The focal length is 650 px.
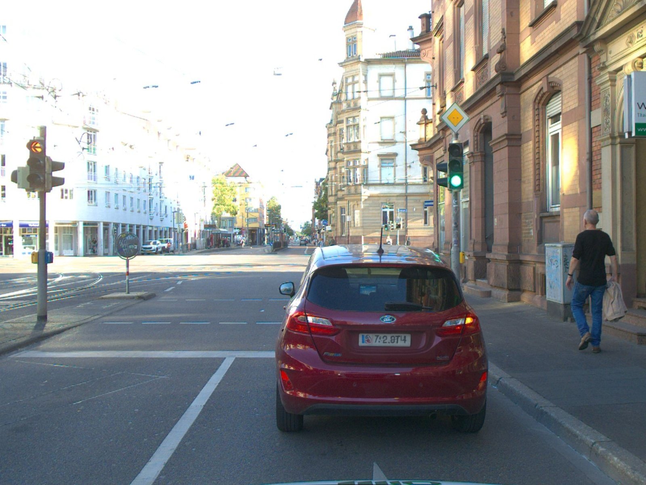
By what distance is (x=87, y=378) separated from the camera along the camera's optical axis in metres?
7.43

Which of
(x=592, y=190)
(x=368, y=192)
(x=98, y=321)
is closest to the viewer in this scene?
(x=592, y=190)

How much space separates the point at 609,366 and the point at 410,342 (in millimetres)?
3860

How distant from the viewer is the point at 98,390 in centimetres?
672

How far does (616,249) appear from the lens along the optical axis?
8023mm

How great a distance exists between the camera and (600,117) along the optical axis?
10.3 metres

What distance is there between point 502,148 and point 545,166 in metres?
1.53

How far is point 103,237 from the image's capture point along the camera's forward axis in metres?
70.0

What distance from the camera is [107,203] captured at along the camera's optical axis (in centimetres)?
7133

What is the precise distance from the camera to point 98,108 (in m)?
68.7

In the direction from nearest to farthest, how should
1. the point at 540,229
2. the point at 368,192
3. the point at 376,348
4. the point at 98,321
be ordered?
the point at 376,348, the point at 98,321, the point at 540,229, the point at 368,192

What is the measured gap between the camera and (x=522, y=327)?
1047 centimetres

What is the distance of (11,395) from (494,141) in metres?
11.6

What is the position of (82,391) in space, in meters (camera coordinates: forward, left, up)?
(6.73, 2.42, -1.43)

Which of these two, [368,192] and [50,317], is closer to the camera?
[50,317]

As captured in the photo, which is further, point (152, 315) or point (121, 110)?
point (121, 110)

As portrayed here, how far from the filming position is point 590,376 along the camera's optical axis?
6.82m

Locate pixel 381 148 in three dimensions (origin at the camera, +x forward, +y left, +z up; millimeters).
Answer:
(62366, -5633, 8638)

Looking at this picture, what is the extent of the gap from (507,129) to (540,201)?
191cm

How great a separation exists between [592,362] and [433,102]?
17585 mm

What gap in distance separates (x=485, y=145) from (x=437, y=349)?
13205 mm

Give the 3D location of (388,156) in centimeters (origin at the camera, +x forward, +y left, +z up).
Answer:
(6226, -627, 785)

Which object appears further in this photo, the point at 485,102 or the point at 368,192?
the point at 368,192
